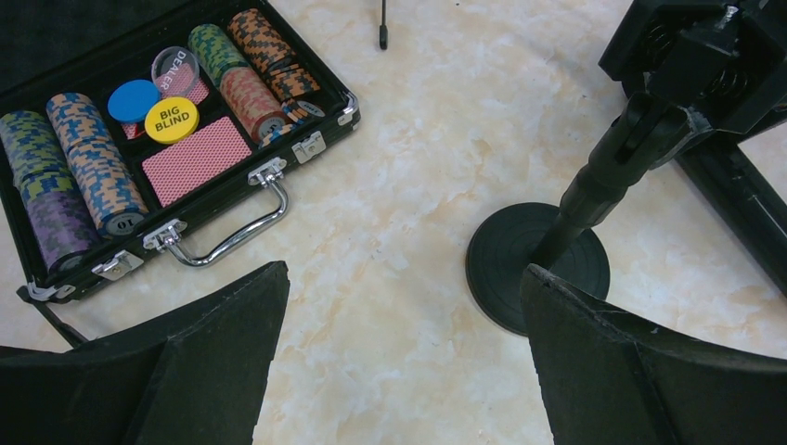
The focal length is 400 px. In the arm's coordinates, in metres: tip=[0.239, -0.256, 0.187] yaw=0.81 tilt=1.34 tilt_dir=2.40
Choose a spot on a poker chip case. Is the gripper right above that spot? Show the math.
Poker chip case: pixel (110, 194)
Going straight down, the gripper lands at: (416, 351)
Gap right in the picture: about -0.243 m
Gap up in the picture: about 0.116 m
Picture right, in the arm's axes = (cos(yaw), sin(yaw)) = (cos(0.81), sin(0.81)) = (0.689, 0.724)
Picture up, in the arm's axes = (-sin(yaw), cos(yaw)) = (-0.724, 0.689)
Move = gap right * picture right + gap up * picture up = -0.243 * (0.689, 0.724) + 0.116 * (-0.724, 0.689) = (-0.251, -0.096) m
Goal = tip + move = (0.239, -0.256) + (-0.251, -0.096) = (-0.012, -0.352) m
Length of the move = sqrt((-0.251)^2 + (-0.096)^2) = 0.269 m
Lined up (within 0.02 m)? 0.269 >= 0.02, so no
